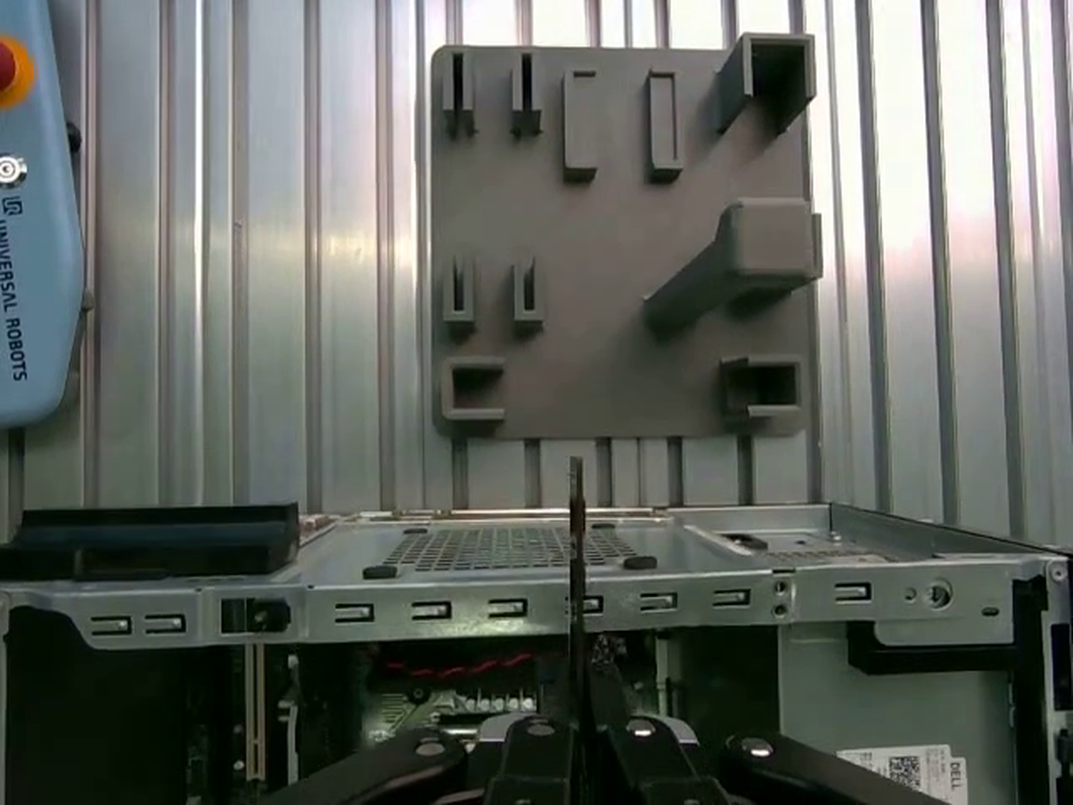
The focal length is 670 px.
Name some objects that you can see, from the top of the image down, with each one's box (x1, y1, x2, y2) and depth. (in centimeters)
- gray plastic holder board: [431, 34, 822, 439]; 36.4 cm
- black plastic part: [716, 34, 816, 134]; 35.8 cm
- black plastic part: [511, 52, 543, 138]; 34.7 cm
- black plastic part: [443, 52, 476, 138]; 34.6 cm
- black plastic part: [563, 69, 602, 183]; 35.8 cm
- black plastic part: [647, 70, 684, 183]; 35.7 cm
- black plastic part: [644, 198, 822, 335]; 22.6 cm
- black plastic part: [443, 258, 476, 340]; 34.6 cm
- black plastic part: [511, 262, 545, 335]; 34.8 cm
- black plastic part: [441, 357, 506, 428]; 34.3 cm
- black plastic part: [718, 357, 801, 429]; 35.4 cm
- black plastic part: [0, 505, 300, 580]; 21.1 cm
- black plastic part: [622, 555, 657, 572]; 21.0 cm
- black plastic part: [362, 565, 399, 580]; 20.1 cm
- black plastic part: [847, 577, 1053, 802]; 20.4 cm
- black plastic part: [221, 599, 292, 634]; 18.8 cm
- black plastic part: [485, 716, 580, 805]; 10.3 cm
- black plastic part: [260, 728, 466, 805]; 10.1 cm

